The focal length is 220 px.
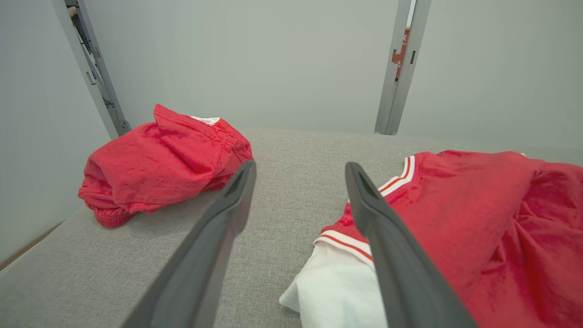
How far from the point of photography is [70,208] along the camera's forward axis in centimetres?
54.7

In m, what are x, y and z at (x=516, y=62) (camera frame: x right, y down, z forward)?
(0.628, -0.264, 0.587)

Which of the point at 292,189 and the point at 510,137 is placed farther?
the point at 510,137

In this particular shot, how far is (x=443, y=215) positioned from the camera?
20.9 cm

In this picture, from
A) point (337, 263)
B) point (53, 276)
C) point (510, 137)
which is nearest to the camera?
point (337, 263)

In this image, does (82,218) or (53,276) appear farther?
(82,218)

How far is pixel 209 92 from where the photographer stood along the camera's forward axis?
0.76m

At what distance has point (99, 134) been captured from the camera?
609 mm

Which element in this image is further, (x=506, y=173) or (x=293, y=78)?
(x=293, y=78)

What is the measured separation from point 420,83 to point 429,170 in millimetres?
468

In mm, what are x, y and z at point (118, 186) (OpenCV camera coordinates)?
(-169, 29, 212)

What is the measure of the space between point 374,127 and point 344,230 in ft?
1.98

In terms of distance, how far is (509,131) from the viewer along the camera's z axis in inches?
26.97

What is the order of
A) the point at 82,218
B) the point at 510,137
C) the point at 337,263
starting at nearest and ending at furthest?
the point at 337,263
the point at 82,218
the point at 510,137

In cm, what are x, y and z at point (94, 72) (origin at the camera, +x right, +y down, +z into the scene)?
(-53.5, -23.0, 58.0)

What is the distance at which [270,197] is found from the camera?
0.925 feet

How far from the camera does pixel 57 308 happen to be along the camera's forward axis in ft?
0.58

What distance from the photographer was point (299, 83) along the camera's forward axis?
702 millimetres

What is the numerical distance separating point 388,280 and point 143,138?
0.26m

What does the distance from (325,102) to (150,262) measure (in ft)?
2.08

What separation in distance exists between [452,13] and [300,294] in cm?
74.1

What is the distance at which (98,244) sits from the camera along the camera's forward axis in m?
0.23

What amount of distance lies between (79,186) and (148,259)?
54.6cm
